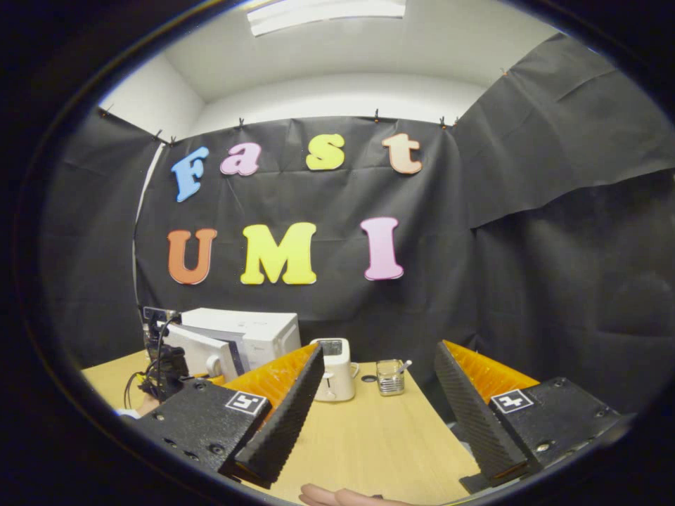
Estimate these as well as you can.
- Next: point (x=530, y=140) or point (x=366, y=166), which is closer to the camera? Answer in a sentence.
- It's point (x=530, y=140).
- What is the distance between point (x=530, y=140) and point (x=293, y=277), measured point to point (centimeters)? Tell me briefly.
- approx 114.9 cm
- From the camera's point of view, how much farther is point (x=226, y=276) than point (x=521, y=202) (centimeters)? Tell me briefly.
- by 42.7 cm
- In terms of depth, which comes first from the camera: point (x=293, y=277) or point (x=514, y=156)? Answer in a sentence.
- Point (x=514, y=156) is closer.
